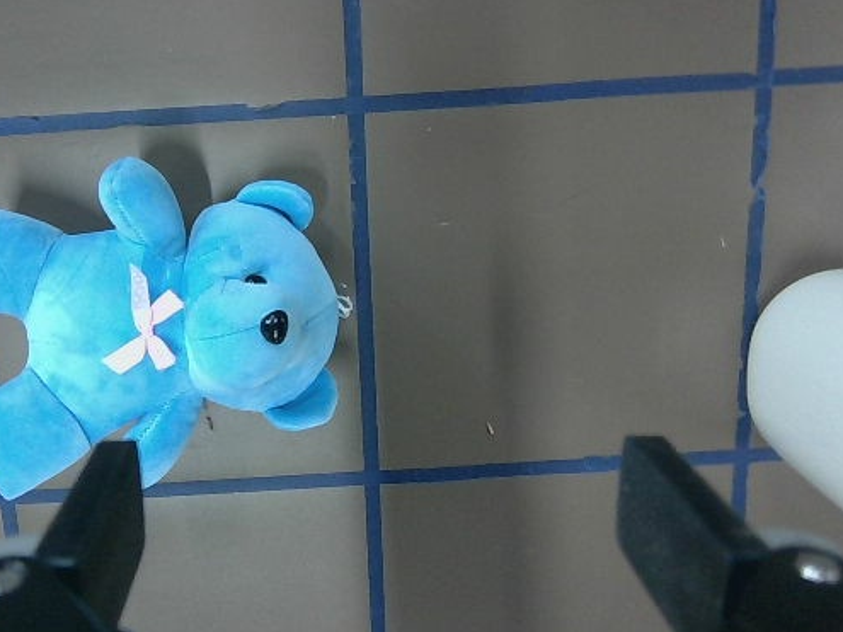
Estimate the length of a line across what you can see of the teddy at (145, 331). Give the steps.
True span ≈ 15.0 cm
Edge pixels: (99, 184), (182, 449)
Span in pixels = √((182 - 99)² + (449 - 184)²) = 278 px
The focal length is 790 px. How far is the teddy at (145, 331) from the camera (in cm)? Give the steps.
Depth = focal length × true span / span in pixels = 790 × 15.0 / 278 = 42.6 cm
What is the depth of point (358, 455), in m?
0.493
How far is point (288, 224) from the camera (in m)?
0.438
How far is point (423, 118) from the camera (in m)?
0.467
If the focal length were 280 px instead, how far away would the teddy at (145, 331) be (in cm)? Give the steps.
Depth = focal length × true span / span in pixels = 280 × 15.0 / 278 = 15.1 cm
